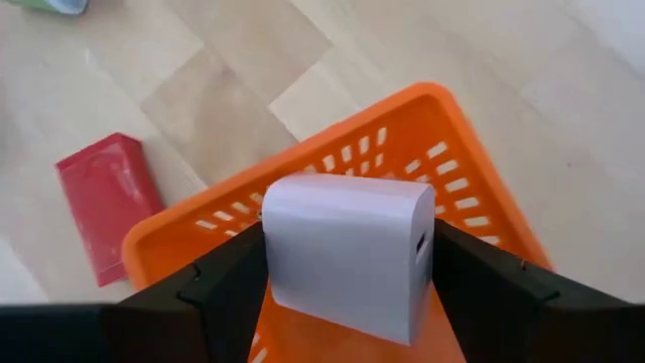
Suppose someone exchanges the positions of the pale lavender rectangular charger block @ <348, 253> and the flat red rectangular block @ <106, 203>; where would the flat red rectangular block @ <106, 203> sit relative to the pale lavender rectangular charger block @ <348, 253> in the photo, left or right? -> Right.
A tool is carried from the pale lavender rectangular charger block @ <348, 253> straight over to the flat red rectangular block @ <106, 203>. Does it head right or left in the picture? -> Left.
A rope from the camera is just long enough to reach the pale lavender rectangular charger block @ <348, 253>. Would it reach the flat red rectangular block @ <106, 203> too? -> No.
